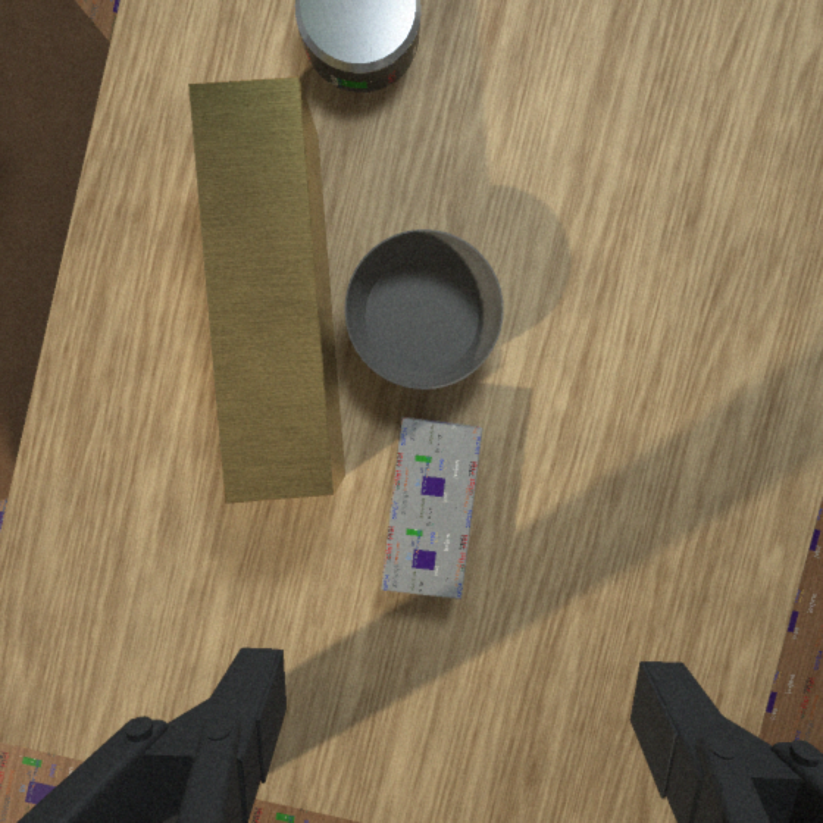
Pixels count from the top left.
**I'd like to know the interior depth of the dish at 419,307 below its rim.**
3.6 cm

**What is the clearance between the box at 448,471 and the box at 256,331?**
3.6 cm

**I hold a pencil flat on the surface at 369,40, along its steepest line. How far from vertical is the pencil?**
90 degrees

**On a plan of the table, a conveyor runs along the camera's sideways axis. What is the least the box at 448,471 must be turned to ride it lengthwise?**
83 degrees

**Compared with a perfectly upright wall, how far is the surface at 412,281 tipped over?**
90 degrees

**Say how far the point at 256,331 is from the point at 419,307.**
13.1 cm

